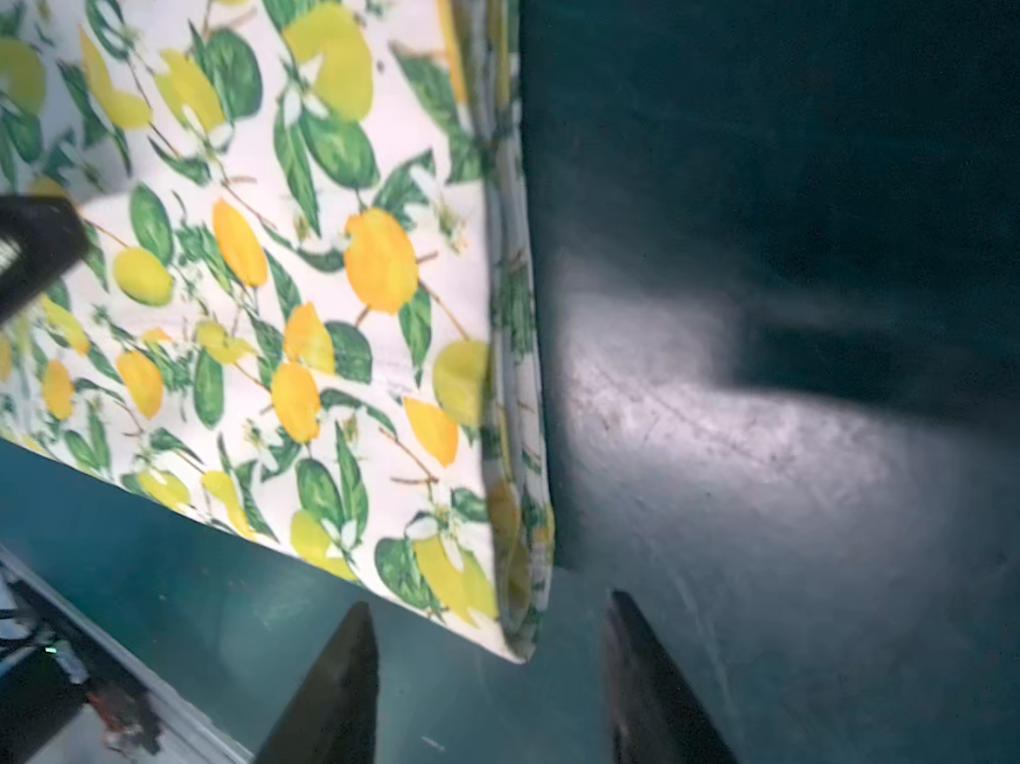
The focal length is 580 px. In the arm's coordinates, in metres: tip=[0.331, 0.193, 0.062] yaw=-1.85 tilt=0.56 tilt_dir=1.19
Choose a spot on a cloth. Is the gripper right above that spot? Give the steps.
Cloth: pixel (162, 20)
Spot straight below the gripper: (587, 452)
Gap right in the picture ~ -0.112 m
Gap up in the picture ~ 0.085 m
Picture right, in the arm's axes = (cos(yaw), sin(yaw)) = (cos(-1.85), sin(-1.85)) = (-0.276, -0.961)
Picture up, in the arm's axes = (-sin(yaw), cos(yaw)) = (0.961, -0.276)
Move = gap right * picture right + gap up * picture up = -0.112 * (-0.276, -0.961) + 0.085 * (0.961, -0.276) = (0.113, 0.084) m
Target = tip + move = (0.331, 0.193) + (0.113, 0.084) = (0.444, 0.277) m
Distance to move = sqrt(0.113**2 + 0.084**2) = 0.141 m
Lined up (within 0.02 m)? 0.141 >= 0.02, so no
